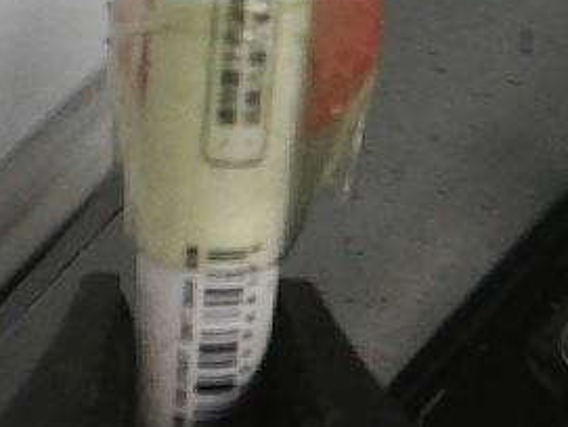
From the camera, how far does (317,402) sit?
90 millimetres

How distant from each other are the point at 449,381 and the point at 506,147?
0.255m

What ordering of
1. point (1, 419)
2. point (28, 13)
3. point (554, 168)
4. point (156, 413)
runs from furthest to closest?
point (554, 168)
point (28, 13)
point (156, 413)
point (1, 419)

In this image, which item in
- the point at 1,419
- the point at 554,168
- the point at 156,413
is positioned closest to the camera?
the point at 1,419

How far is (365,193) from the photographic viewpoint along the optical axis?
1.053m

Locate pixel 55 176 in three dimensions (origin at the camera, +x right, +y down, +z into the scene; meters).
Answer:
(-0.046, -0.007, 0.205)

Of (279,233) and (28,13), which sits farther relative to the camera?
(28,13)

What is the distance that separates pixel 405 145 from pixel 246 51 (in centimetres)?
97.5

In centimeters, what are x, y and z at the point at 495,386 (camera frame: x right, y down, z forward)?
(17.6, 14.2, 92.3)

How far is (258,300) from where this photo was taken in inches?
4.14

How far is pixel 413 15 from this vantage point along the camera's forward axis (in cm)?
106.4

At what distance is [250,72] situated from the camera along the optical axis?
94mm

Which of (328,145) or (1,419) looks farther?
(328,145)

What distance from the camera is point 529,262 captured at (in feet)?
3.319

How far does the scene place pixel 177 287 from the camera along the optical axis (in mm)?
102

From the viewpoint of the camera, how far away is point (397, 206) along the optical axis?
1.054 meters

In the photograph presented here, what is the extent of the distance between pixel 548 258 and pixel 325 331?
912 mm

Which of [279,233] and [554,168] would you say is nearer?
[279,233]

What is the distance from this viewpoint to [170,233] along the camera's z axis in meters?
0.100

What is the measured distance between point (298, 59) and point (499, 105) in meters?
0.998

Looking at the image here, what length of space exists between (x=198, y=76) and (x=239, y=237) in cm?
1.7

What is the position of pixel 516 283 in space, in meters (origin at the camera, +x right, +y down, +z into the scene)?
(0.213, 0.062, 0.996)
